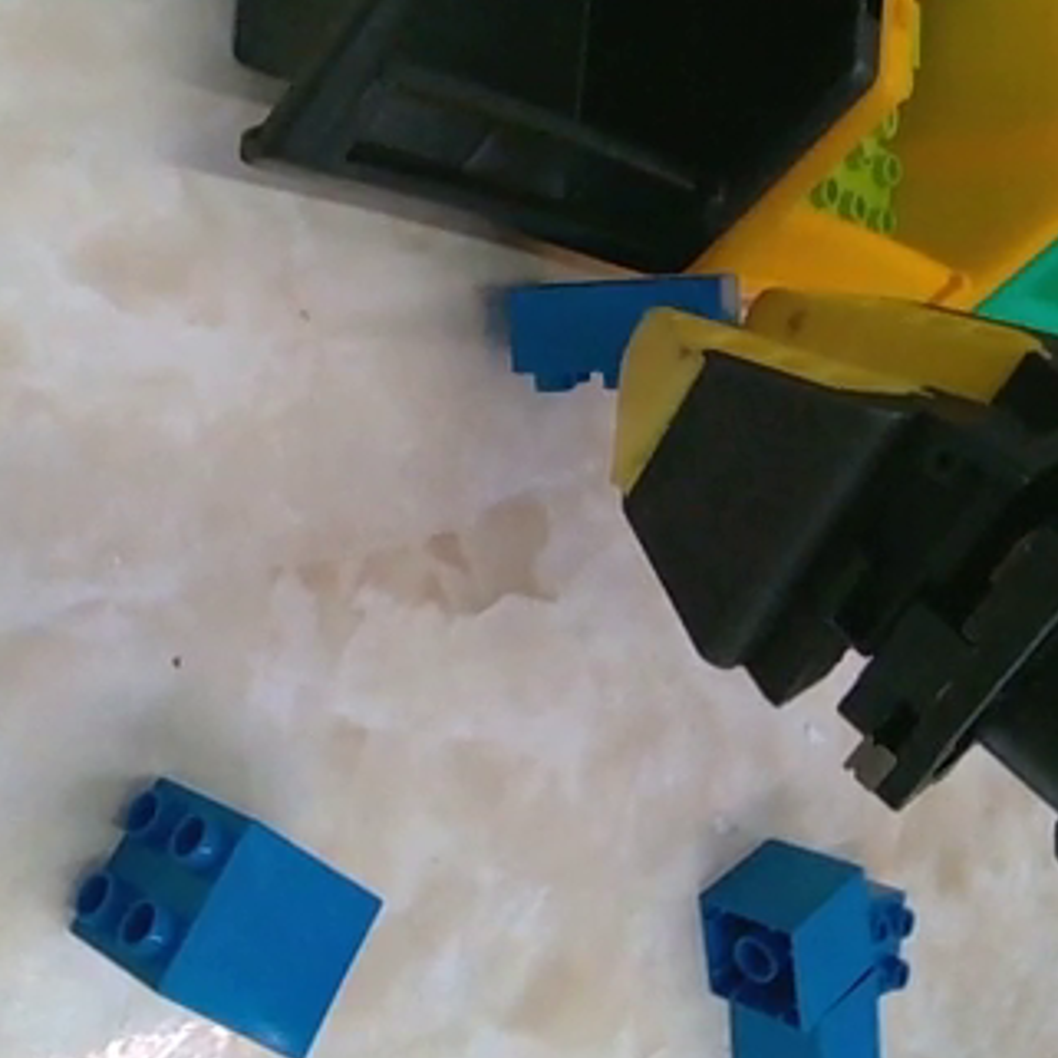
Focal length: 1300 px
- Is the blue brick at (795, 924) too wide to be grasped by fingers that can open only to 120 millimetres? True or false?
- False.
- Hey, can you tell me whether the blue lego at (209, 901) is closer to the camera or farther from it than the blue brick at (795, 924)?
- Closer.
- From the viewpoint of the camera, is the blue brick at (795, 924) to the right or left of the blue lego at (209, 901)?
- Right.
